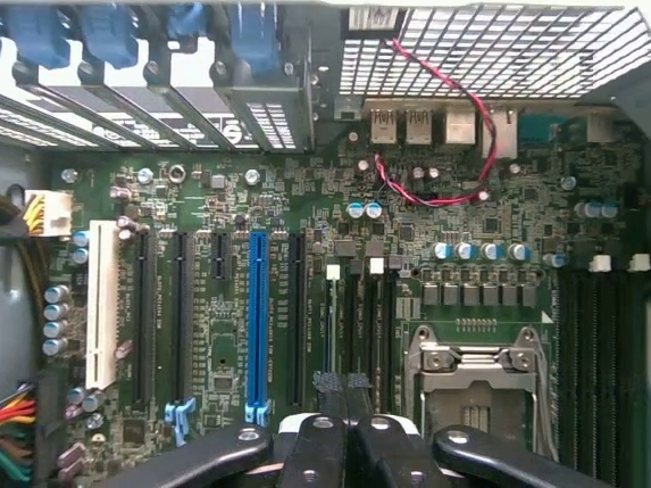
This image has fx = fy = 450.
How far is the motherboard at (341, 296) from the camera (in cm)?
23.9
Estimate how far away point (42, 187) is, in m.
0.241
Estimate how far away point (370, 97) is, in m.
0.209
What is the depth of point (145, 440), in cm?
23.9
